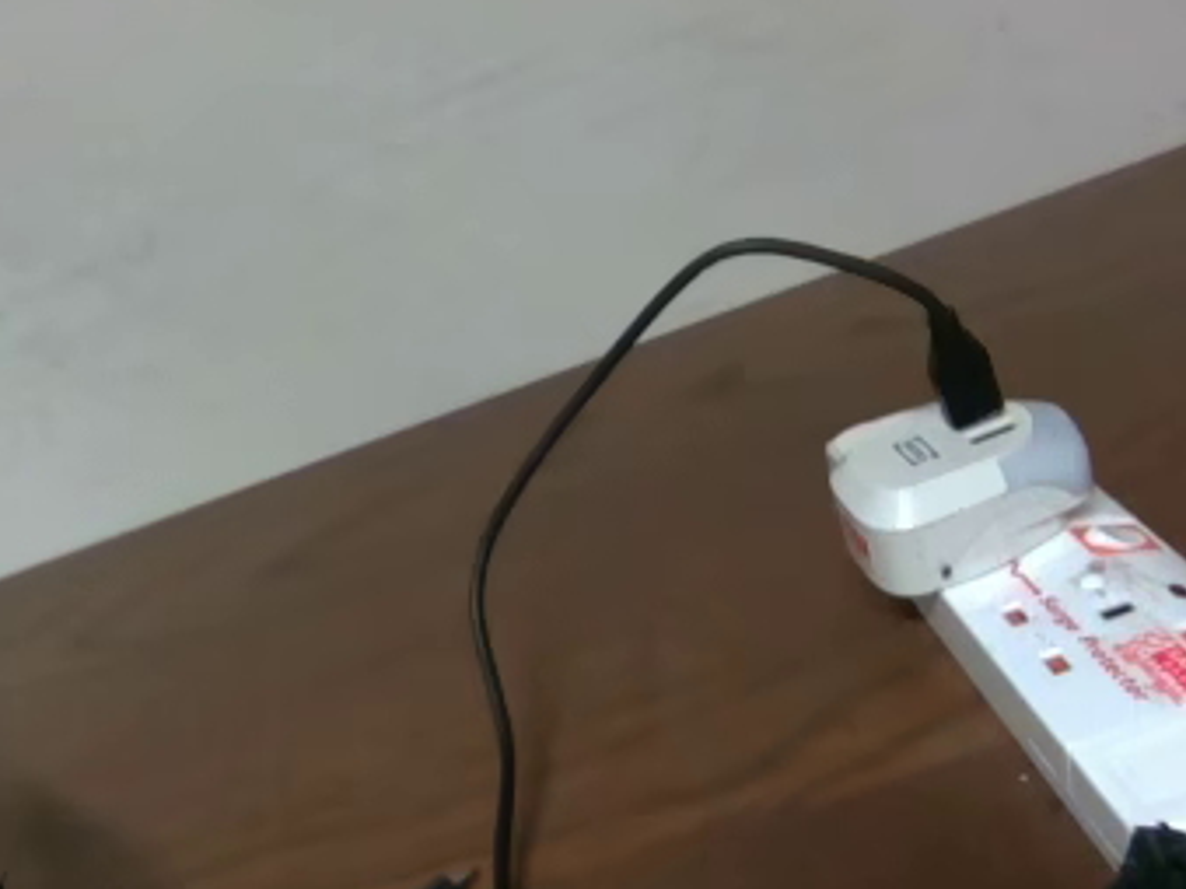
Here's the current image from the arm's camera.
Does a 35 mm opening suffice to grasp the white plug seen at (953, 495) across its width?

No.

I'd like the distance from the camera to the white plug seen at (953, 495). Roughly is fine.

331 mm.

